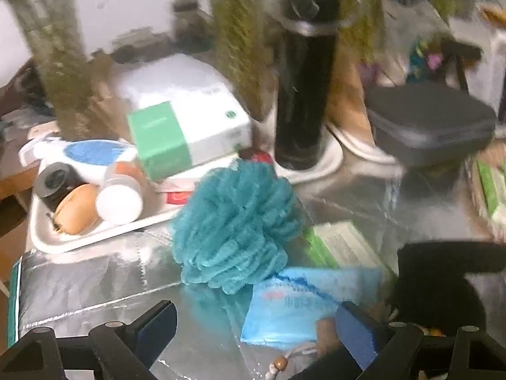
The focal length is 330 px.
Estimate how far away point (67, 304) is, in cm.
31.3
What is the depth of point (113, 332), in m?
0.093
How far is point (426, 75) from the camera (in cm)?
52.7
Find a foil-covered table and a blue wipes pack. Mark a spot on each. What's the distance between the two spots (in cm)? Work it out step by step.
Foil-covered table: pixel (90, 286), depth ≈ 32.9 cm
Blue wipes pack: pixel (304, 299), depth ≈ 29.5 cm
Gap in the image plane ≈ 22.7 cm
Depth gap = 32.9 - 29.5 = 3.4 cm
Straight-line distance = sqrt(gap in the image plane^2 + depth gap^2) = sqrt(22.7^2 + 3.4^2) = 23.0 cm
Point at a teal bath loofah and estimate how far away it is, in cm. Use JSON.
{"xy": [238, 228], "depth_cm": 25.8}
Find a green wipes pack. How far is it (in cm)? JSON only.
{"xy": [340, 241], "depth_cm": 33.7}
